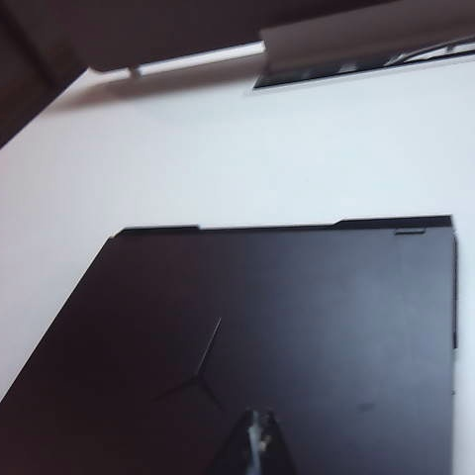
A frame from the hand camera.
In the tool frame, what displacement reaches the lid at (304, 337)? Right 0.9 centimetres, then down 15.8 centimetres, then forward 18.4 centimetres
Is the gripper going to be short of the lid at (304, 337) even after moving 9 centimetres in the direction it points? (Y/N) Y
